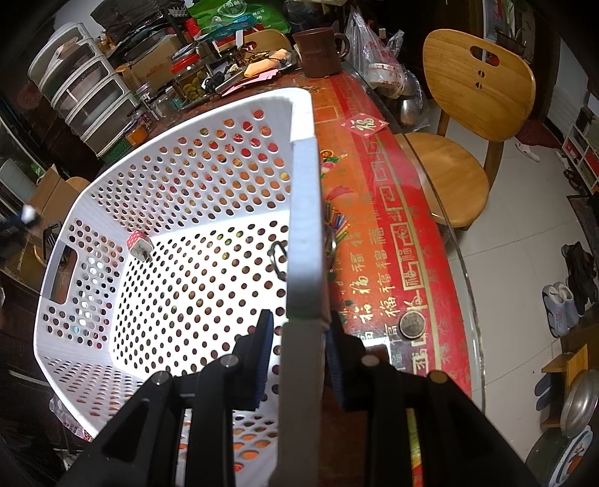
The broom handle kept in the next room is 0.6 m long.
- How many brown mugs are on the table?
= One
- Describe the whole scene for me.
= A large white plastic basket full of round holes sits on a table with a red and orange cover printed with gold Chinese characters, and a small red-and-white item is inside it. Black gripper fingers reach in from the bottom of the view. Around the table are a wooden chair, a brown mug, stacked bins, shoes on a tiled floor and a lot of household clutter.
- From the camera's point of view, which is nearer: the point @ 412,325 or the spot at 185,259?
= point @ 412,325
- The spot at 361,321: more than 400 mm from the lens or not? True or false?
= false
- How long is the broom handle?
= The broom handle is 0.6 m long.
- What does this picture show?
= It shows black gripper fingers at the edge of a white perforated basket on a red, patterned table in a cluttered room.
- Report the depth value at the point @ 139,244. (Unit: mm)
= 241
